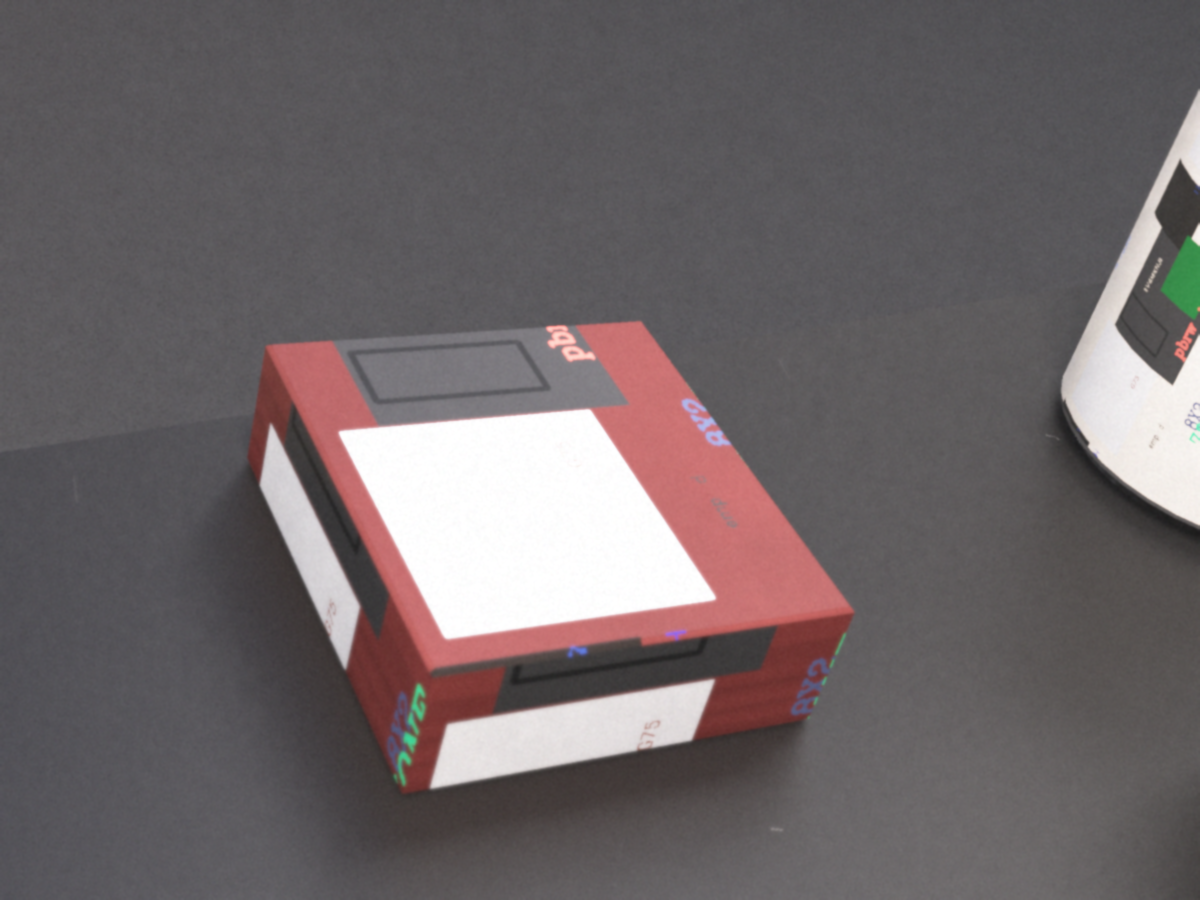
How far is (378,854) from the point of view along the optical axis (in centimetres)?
28.2

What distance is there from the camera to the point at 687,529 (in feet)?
1.042

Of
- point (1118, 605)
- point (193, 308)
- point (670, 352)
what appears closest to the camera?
point (1118, 605)

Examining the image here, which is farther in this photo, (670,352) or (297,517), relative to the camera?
(670,352)

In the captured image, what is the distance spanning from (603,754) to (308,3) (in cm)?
197.5

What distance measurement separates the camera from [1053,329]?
1.501 feet

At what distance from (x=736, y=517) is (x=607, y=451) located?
0.083 ft

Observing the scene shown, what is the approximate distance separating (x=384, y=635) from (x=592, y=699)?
34 millimetres

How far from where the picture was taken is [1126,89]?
2.558 metres

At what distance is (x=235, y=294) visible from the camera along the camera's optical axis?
1683 millimetres

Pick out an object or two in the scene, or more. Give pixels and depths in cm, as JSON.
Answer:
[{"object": "box", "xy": [535, 548], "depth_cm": 30.4}]

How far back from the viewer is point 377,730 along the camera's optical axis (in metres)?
0.299

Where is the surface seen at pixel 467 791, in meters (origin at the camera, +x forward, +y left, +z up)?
(0.296, 0.021, -0.053)

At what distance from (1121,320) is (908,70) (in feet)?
6.900

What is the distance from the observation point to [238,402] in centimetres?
156.3

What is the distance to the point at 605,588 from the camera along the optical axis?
0.301m

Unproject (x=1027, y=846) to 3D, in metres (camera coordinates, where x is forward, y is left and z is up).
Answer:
(0.317, -0.071, -0.066)

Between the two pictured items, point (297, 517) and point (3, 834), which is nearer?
point (3, 834)
